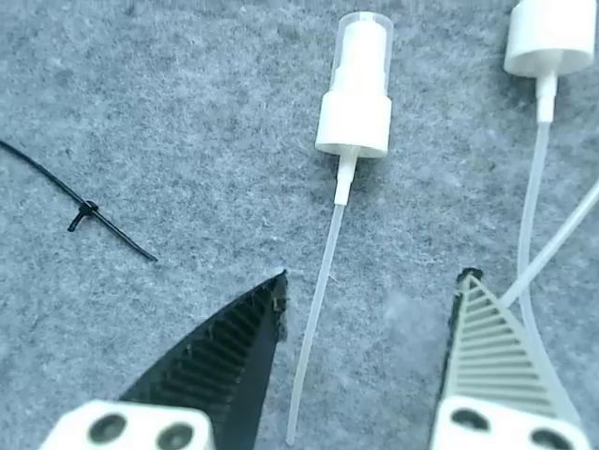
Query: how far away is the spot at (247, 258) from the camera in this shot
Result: About 15.4 centimetres.
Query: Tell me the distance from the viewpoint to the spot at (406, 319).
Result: About 14.5 centimetres.
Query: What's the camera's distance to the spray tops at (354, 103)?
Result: About 12.7 centimetres.
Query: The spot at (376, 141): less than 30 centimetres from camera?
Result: Yes.
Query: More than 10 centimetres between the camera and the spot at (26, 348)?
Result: Yes.
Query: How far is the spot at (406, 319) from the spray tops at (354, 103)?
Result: About 7.4 centimetres.
